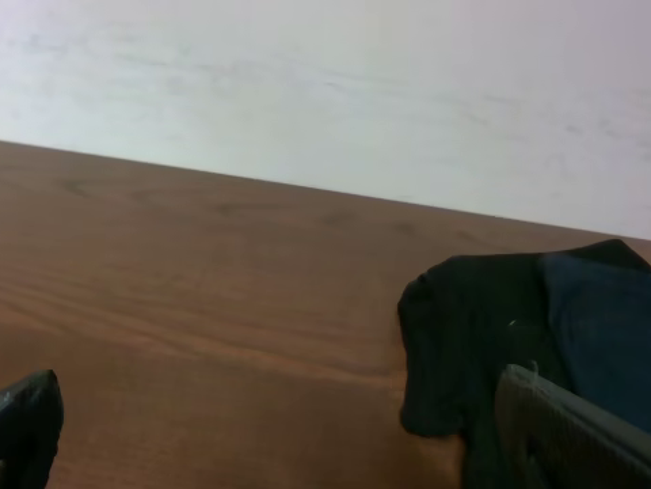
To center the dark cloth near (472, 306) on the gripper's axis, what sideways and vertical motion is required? 15.4 cm to the right; 11.7 cm down
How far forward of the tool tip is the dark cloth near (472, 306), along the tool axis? About 22.1 cm
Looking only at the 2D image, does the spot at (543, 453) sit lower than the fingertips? Yes
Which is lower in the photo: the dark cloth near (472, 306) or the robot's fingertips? The robot's fingertips
